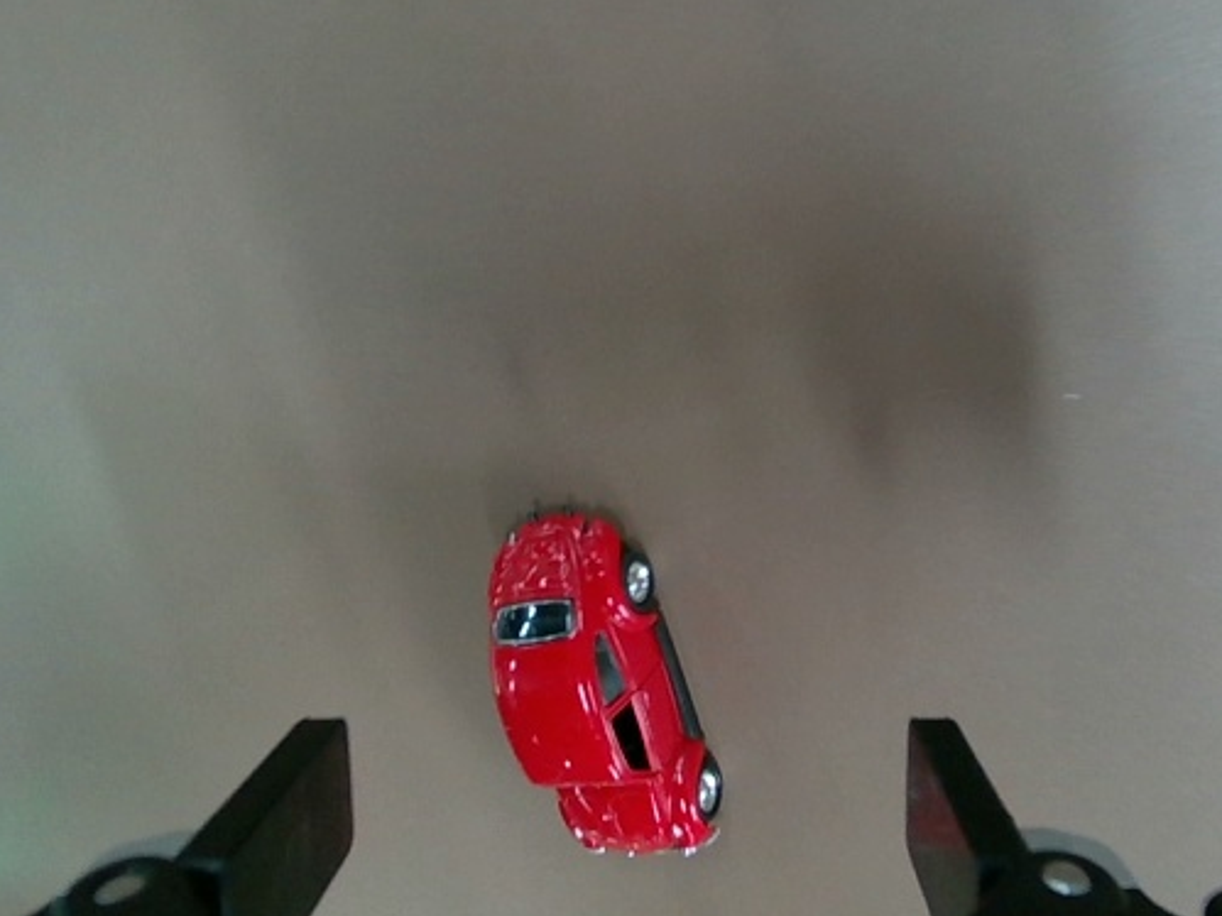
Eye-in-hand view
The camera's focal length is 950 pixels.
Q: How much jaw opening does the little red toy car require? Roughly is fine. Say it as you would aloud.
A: four centimetres
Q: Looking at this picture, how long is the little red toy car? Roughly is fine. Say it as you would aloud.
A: nine centimetres
